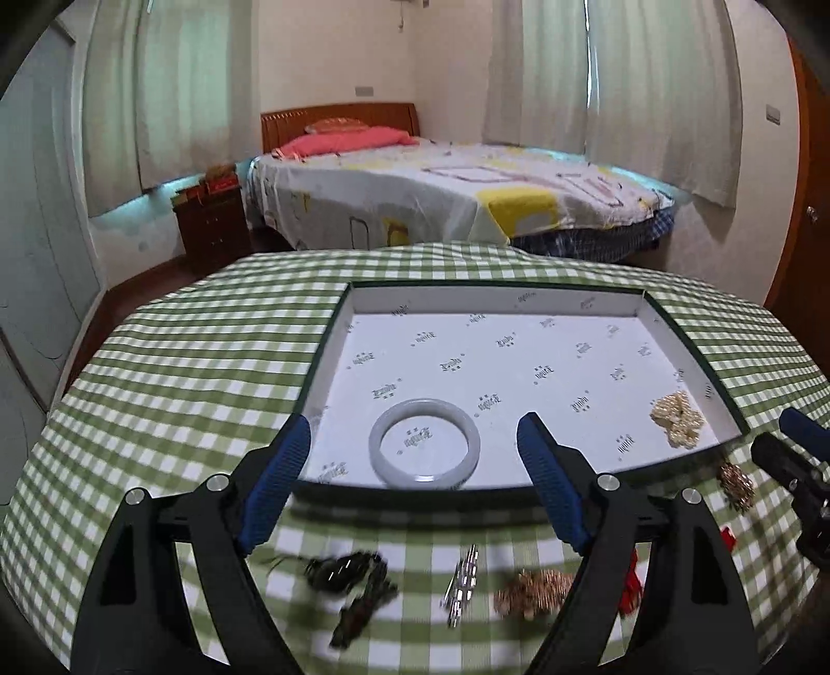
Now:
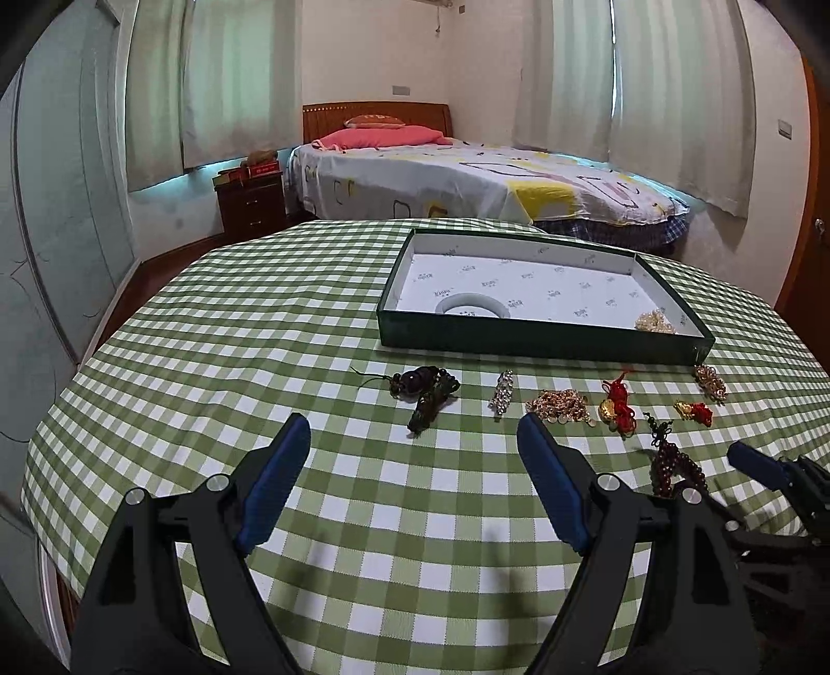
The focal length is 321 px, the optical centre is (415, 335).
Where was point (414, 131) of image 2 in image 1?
[378, 133]
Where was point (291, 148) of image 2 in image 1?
[250, 159]
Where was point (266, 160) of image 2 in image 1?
[224, 175]
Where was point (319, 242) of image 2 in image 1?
[245, 297]
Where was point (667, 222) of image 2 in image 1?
[653, 217]
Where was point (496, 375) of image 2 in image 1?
[455, 551]
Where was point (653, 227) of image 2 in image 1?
[639, 225]
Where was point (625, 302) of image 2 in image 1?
[636, 369]
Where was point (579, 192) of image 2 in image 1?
[562, 197]
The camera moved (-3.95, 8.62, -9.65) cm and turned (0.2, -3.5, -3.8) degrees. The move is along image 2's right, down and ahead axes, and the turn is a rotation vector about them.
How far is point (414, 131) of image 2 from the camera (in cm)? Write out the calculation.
Match in image 1: (378, 133)
Lens distortion: too large to triangulate
Estimated depth ≈ 199.6 cm
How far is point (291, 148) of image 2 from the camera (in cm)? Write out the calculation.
Match in image 1: (250, 159)
Lens distortion: too large to triangulate
Estimated depth ≈ 193.8 cm
